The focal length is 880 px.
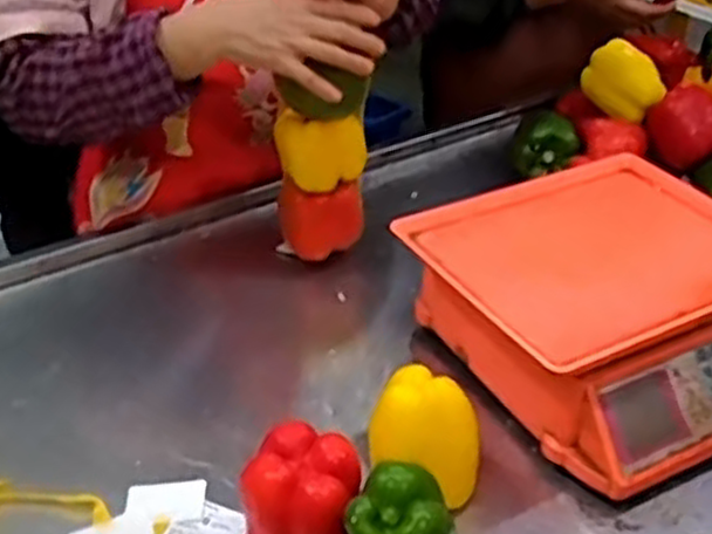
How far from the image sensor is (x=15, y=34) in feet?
2.739

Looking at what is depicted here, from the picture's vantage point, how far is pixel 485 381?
78.1 centimetres

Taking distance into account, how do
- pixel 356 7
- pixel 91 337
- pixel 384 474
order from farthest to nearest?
pixel 91 337 → pixel 356 7 → pixel 384 474

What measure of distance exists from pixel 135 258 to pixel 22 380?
19.6 cm

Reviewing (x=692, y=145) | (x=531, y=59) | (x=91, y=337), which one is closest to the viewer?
(x=91, y=337)

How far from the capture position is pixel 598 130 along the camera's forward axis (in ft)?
3.442

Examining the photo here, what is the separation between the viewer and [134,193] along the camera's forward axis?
99.9cm

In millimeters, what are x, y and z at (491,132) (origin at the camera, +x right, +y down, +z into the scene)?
(184, -183, 1190)

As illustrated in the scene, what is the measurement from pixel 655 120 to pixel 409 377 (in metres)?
0.548

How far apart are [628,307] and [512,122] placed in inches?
21.09

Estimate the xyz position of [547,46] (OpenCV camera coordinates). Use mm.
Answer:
(271, -313, 1235)

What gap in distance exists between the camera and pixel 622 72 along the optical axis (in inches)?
41.15

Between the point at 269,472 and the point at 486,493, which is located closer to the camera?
the point at 269,472

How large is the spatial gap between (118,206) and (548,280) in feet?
1.701

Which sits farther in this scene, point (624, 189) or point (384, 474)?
point (624, 189)

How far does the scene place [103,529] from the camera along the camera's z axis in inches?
26.31

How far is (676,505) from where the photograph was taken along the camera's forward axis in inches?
26.70

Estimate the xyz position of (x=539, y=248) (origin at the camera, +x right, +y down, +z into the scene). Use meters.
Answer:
(0.161, -0.016, 0.765)

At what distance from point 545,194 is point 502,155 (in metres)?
0.374

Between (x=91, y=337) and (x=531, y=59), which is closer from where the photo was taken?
(x=91, y=337)

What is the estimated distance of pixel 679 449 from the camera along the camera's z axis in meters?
0.682

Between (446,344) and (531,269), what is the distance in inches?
4.81

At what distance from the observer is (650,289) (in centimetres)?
73.8
